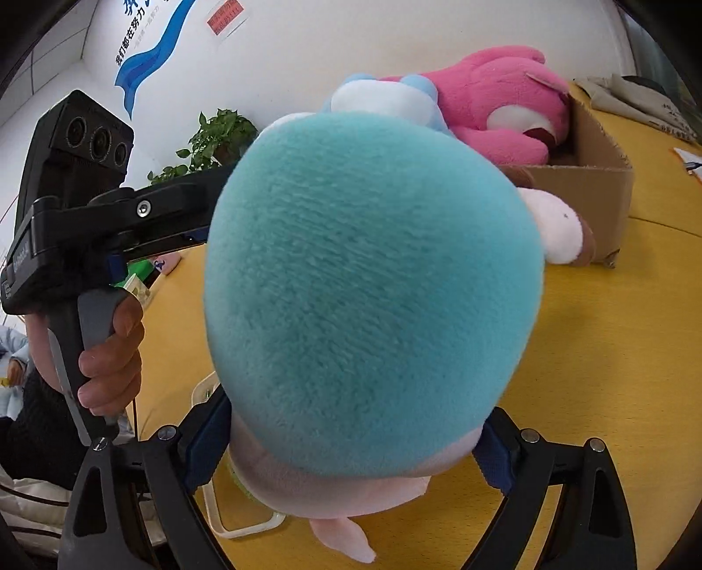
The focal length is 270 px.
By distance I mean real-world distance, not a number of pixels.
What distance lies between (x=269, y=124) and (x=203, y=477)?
142.2 centimetres

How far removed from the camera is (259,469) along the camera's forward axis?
7.7 cm

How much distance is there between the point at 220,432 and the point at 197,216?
0.238 ft

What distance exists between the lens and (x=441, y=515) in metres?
0.09

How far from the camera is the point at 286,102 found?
3.082 feet

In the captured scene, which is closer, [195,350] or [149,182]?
[195,350]

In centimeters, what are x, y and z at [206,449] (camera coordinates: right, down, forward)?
(-4.6, 4.8, 7.0)

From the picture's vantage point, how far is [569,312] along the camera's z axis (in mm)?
122

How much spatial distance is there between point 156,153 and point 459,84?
2.43 m

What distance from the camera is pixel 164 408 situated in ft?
0.77

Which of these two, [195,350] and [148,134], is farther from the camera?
[148,134]

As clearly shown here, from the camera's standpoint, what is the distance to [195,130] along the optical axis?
1247 mm

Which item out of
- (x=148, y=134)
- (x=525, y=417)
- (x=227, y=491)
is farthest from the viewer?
(x=148, y=134)

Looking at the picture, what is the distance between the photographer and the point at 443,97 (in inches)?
9.00

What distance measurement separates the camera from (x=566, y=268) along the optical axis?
0.456 feet

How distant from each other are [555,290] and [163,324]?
501 mm

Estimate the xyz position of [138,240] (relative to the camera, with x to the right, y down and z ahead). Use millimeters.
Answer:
(-68, -20, 66)
